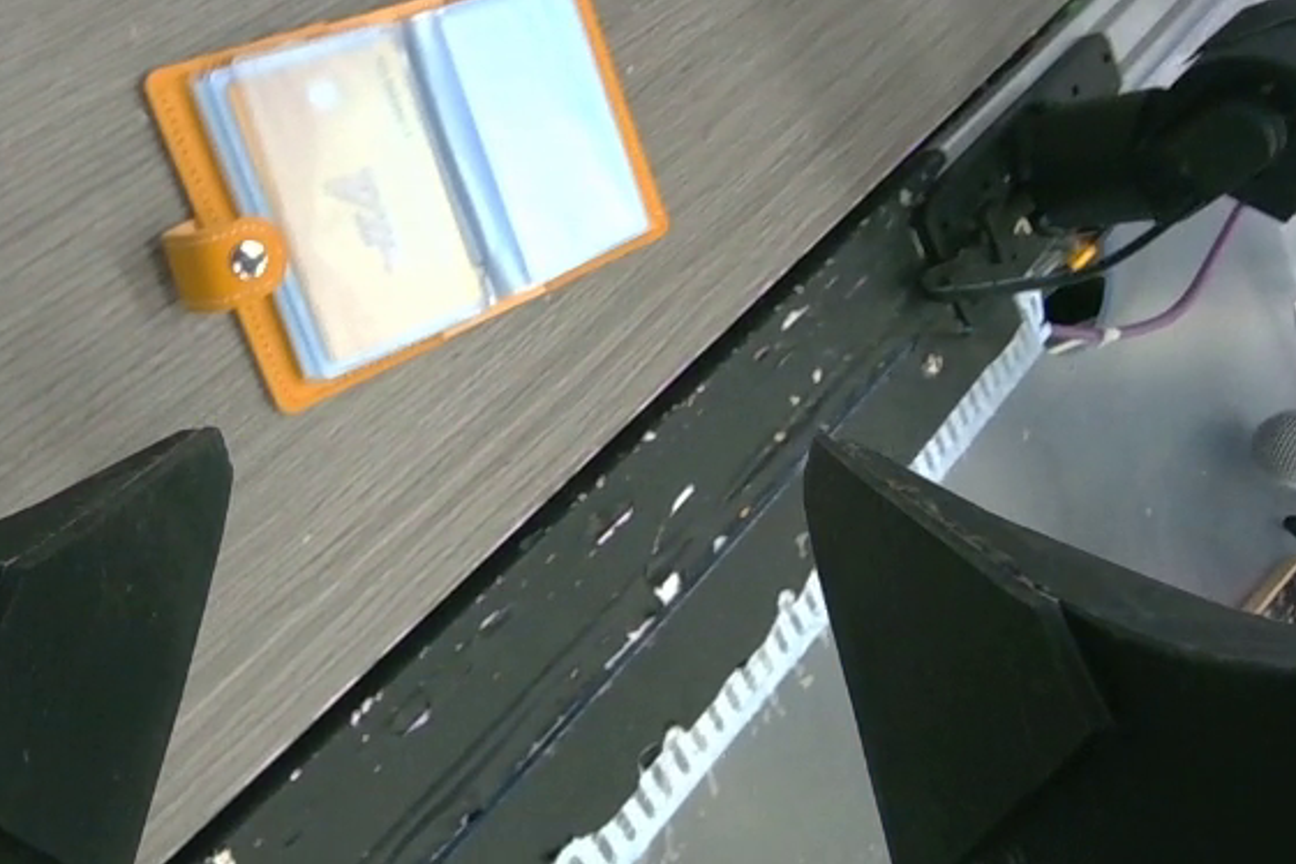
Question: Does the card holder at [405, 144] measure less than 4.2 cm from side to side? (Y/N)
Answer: N.

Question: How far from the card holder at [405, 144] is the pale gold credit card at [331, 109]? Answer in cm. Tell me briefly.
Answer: About 2.5 cm apart.

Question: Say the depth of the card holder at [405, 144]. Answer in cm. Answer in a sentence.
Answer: The depth is 30.6 cm.

